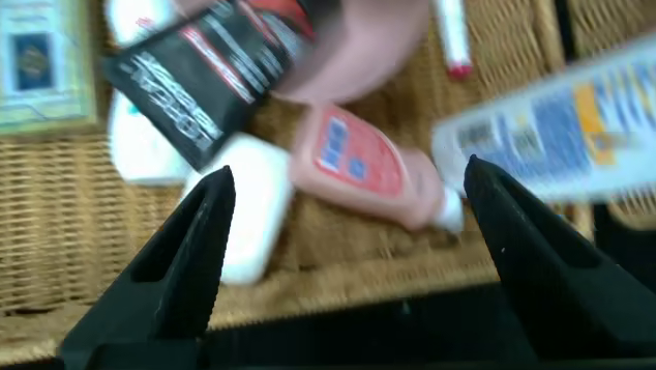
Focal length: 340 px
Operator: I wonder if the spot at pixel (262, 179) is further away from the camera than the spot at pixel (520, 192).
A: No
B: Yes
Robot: B
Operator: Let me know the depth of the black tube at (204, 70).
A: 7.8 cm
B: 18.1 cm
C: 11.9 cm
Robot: B
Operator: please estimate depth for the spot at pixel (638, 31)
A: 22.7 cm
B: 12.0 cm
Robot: A
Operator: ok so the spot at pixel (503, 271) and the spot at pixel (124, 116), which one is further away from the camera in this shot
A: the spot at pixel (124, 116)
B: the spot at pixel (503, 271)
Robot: A
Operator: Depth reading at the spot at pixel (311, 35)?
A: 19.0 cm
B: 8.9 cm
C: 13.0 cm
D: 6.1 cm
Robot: A
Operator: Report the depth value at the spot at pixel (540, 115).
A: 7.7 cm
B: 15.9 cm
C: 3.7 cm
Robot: B
